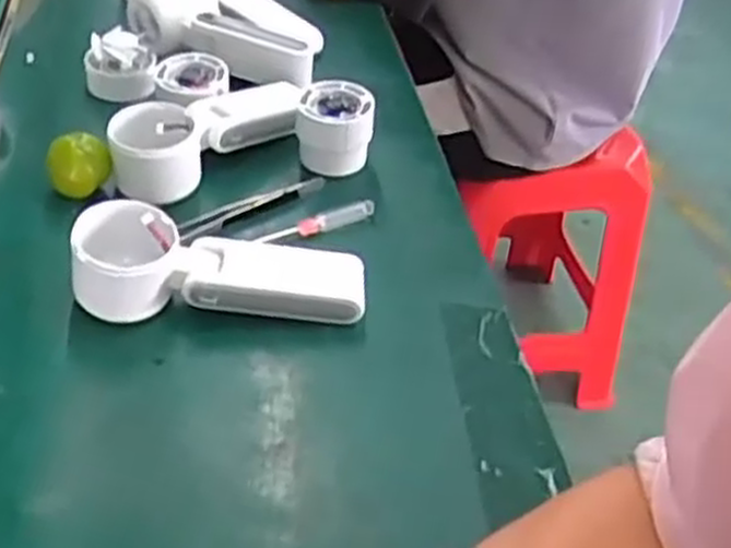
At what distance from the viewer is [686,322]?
1.607m

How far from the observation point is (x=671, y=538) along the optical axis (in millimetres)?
342

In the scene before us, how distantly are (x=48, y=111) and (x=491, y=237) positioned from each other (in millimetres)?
689

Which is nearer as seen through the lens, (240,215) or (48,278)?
(48,278)

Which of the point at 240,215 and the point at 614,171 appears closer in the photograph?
the point at 240,215

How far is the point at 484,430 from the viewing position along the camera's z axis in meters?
0.466

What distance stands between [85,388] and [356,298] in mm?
159

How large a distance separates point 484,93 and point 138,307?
64.4 centimetres

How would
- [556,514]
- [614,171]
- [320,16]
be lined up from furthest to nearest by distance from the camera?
1. [614,171]
2. [320,16]
3. [556,514]

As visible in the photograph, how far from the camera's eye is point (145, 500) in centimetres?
42.0

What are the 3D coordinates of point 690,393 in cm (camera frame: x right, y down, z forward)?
(11.0, 4.1, 30.3)

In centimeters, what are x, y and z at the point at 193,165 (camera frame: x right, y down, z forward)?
(-11.6, -7.4, 58.8)

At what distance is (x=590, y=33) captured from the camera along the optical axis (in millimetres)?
997

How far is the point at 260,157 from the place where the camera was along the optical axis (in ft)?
2.079

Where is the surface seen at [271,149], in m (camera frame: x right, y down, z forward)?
(-0.069, -0.091, 0.636)

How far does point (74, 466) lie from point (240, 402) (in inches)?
3.63

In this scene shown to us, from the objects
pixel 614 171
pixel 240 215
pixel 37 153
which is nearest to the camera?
pixel 240 215

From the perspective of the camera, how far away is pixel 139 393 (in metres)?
0.473

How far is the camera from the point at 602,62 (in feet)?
3.382

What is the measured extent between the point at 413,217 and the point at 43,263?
243 mm

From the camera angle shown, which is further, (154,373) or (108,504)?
(154,373)

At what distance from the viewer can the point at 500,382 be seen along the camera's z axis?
1.607 feet

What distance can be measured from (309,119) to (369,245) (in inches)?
3.75
